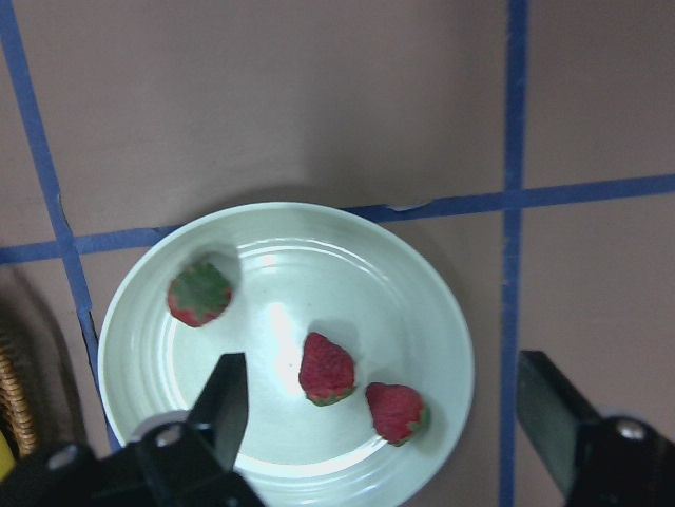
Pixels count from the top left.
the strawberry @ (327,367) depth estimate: 27.0 cm
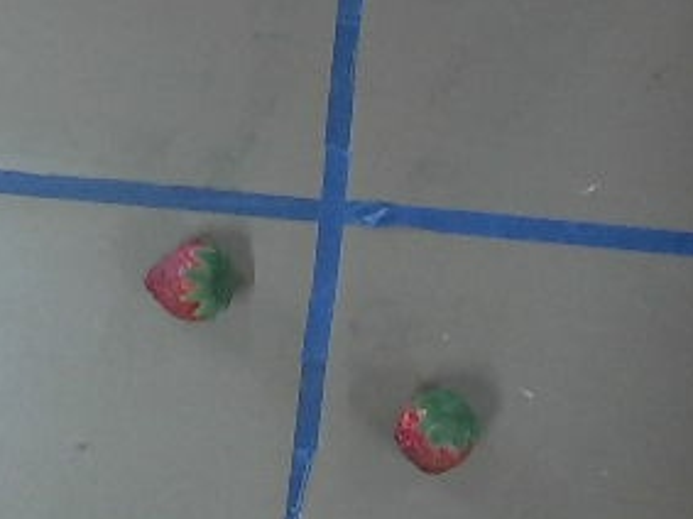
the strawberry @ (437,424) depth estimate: 44.0 cm
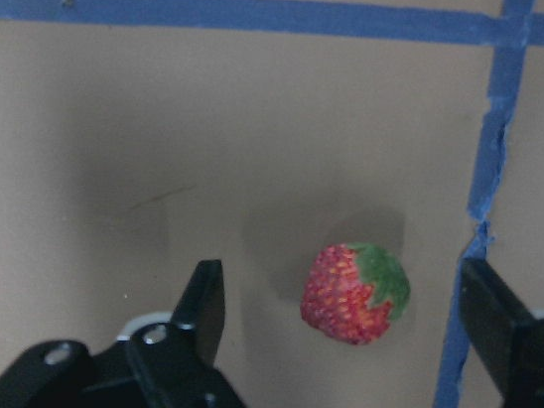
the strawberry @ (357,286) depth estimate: 13.8 cm
